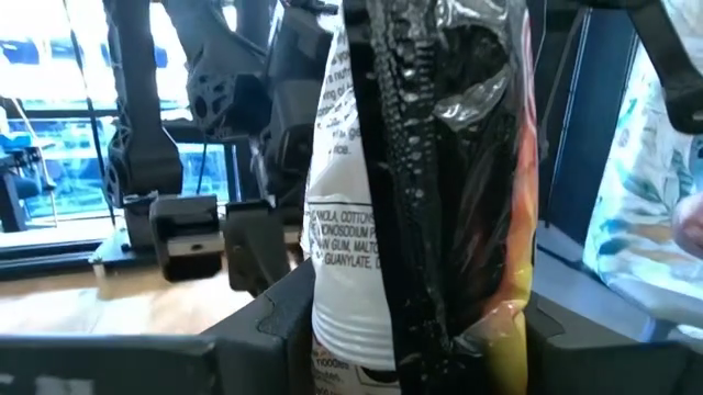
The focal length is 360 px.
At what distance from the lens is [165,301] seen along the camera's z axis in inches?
16.18

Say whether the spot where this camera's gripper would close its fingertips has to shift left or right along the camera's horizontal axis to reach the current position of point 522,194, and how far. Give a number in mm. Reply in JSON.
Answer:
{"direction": "right", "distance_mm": 19}

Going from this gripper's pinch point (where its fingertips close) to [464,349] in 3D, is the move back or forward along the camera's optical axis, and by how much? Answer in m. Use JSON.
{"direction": "back", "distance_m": 0.047}

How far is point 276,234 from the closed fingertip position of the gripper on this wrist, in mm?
113

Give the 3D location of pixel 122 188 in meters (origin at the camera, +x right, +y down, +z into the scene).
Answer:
(-0.299, -0.017, 0.454)

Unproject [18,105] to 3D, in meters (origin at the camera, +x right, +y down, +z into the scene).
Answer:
(-2.328, -0.659, 2.436)

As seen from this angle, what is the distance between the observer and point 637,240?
1.903m

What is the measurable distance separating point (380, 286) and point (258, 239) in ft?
0.492

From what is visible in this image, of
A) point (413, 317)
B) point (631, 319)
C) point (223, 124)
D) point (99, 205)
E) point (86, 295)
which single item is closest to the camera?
point (413, 317)

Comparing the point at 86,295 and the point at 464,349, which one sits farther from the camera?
the point at 86,295

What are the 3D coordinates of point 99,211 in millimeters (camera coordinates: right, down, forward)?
(-1983, 79, 2734)

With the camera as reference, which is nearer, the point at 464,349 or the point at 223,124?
the point at 464,349

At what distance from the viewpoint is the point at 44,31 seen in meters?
2.405

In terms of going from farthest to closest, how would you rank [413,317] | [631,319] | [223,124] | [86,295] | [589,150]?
[589,150] → [631,319] → [86,295] → [223,124] → [413,317]

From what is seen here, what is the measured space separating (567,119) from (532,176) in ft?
10.027

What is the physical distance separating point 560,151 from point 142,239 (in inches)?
114.80

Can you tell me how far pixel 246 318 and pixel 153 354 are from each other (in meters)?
0.030

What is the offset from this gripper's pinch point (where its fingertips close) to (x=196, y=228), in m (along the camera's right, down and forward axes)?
(-0.105, -0.002, 0.102)

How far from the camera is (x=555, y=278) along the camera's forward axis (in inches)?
83.23

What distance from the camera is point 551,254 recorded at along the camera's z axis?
7.881 feet

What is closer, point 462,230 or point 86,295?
point 462,230

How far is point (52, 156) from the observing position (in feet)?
8.369

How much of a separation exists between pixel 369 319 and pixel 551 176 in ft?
10.268

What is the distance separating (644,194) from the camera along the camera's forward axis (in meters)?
1.849

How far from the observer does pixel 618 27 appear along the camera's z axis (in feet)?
7.155

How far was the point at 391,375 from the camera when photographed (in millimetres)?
64

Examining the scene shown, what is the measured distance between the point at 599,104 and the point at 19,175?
131.05 inches
